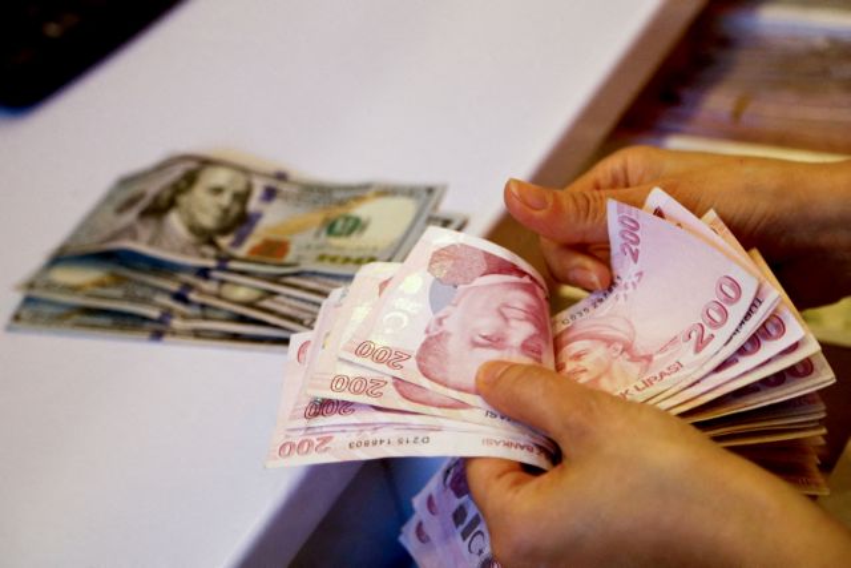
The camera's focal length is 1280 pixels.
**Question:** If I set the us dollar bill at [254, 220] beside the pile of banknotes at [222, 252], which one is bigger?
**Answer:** The pile of banknotes.

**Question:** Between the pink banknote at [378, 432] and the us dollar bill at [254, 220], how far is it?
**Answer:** 0.180 metres.

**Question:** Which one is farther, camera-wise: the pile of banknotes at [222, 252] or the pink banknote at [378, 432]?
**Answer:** The pile of banknotes.

